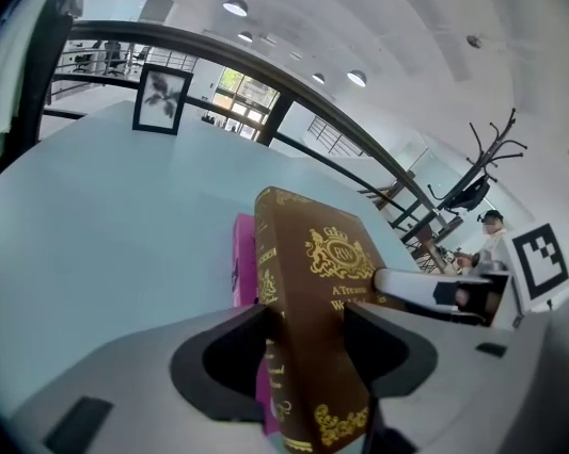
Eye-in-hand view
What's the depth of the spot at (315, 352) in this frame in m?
approx. 0.097 meters
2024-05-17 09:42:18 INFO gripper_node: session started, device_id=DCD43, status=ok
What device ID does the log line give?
DCD43
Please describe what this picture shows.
A gripper is at a brown book with gold decoration, next to a pink or purple one, in a bright white room with railings and ceiling lights.
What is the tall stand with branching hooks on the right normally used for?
Hanging coats and bags
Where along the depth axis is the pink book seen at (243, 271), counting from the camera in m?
approx. 0.167 meters
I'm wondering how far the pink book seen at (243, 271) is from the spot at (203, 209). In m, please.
approx. 0.130 meters
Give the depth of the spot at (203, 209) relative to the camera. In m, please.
approx. 0.237 meters
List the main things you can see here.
There are two books, gripper jaws, a light blue table, a framed picture, a stand with hooks, a black and white square marker, a person and ceiling lights.
